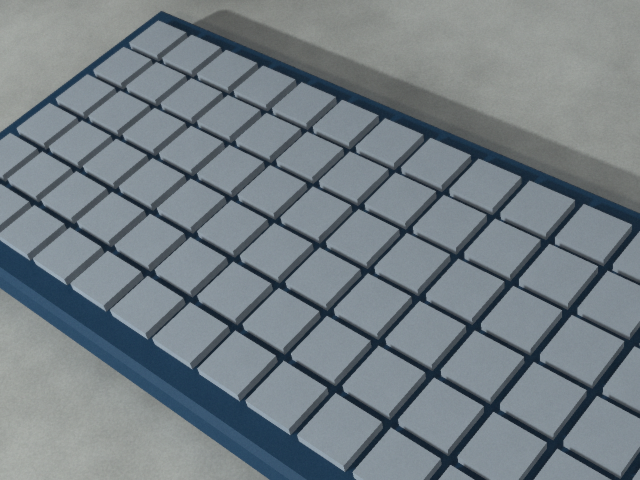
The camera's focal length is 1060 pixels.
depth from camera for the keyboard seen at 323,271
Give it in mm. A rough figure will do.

315

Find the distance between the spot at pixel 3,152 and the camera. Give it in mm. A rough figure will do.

376

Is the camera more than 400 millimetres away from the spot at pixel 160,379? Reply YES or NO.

NO

